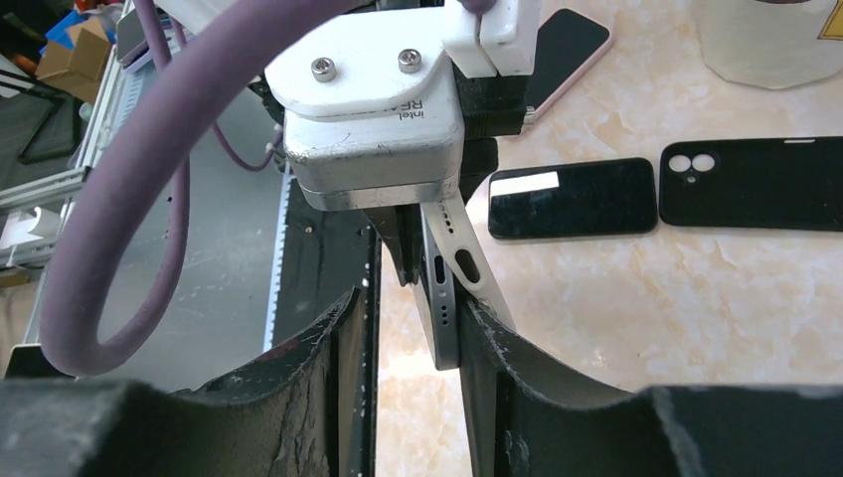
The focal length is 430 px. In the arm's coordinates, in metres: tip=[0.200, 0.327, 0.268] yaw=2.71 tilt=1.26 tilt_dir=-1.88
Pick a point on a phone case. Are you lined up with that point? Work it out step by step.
Phone case: pixel (742, 183)
Spot straight below the gripper: (516, 366)
Error right in the image ≈ 0.197 m
Error up in the image ≈ 0.138 m
Image right, in the arm's axes = (cos(yaw), sin(yaw)) = (cos(2.71), sin(2.71)) = (-0.908, 0.418)
Image up, in the arm's axes = (-sin(yaw), cos(yaw)) = (-0.418, -0.908)
Move = error right × image right + error up × image up = 0.197 × (-0.908, 0.418) + 0.138 × (-0.418, -0.908) = (-0.237, -0.043) m
Goal = tip + move = (0.200, 0.327) + (-0.237, -0.043) = (-0.037, 0.284) m
Length of the move = √((-0.237)² + (-0.043)²) = 0.241 m
Lined up (within 0.02 m)? 0.241 ≥ 0.02, so no
